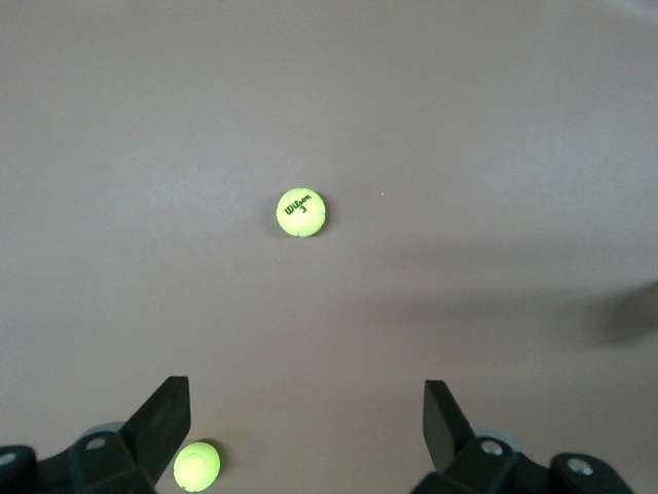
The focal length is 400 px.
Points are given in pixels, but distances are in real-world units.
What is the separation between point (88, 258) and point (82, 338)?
0.126 metres

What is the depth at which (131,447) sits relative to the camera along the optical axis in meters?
0.114

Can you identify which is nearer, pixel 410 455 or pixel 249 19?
pixel 249 19

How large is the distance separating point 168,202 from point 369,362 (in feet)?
1.286

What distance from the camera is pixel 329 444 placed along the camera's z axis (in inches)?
24.84

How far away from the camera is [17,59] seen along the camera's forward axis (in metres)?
0.578

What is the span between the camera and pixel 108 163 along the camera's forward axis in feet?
1.941

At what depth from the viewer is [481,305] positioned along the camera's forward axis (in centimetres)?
60.7

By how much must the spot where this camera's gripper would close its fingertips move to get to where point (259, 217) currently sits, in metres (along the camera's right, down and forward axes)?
(-0.098, -0.113, 0.433)

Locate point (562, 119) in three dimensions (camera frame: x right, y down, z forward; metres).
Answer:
(0.339, -0.193, 0.581)

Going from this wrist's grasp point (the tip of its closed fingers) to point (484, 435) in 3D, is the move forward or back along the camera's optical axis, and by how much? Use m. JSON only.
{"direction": "back", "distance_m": 0.052}

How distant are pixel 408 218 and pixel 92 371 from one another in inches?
21.57

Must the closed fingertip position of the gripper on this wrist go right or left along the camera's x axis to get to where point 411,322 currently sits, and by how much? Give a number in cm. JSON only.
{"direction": "right", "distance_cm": 13.2}

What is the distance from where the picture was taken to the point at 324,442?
2.069 ft

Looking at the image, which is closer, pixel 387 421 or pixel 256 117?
pixel 256 117

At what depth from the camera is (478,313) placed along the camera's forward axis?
23.96 inches

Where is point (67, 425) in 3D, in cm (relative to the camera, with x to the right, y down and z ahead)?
(-42.4, 27.9, 63.2)

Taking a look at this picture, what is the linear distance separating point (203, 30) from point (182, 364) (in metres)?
0.502

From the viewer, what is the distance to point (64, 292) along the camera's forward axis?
0.611 m

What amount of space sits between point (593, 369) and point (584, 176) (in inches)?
11.75

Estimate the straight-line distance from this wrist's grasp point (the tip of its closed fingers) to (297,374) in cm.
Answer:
47.6

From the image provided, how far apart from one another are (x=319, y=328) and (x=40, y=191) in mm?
470

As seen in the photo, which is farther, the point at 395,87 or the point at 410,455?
the point at 410,455

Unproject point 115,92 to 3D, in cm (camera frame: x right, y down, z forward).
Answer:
(-31.9, -23.4, 58.2)

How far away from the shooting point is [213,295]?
61.0cm
